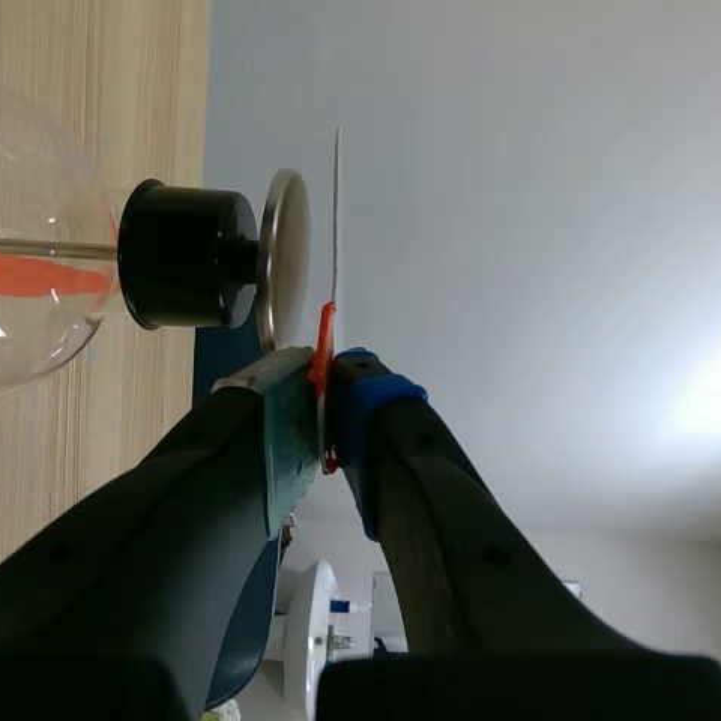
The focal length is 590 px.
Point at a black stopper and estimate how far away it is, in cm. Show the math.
Pixel: (185, 239)
Endpoints: (187, 188), (187, 326)
Size in the image = 326 − 188 = 138 px
True size ≈ 3.6 cm
Distance = focal length × true size / size in the image = 590 × 3.6 / 138 = 15.4 cm
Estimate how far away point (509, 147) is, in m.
1.015
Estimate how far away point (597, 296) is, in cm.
133.1
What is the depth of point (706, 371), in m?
1.574
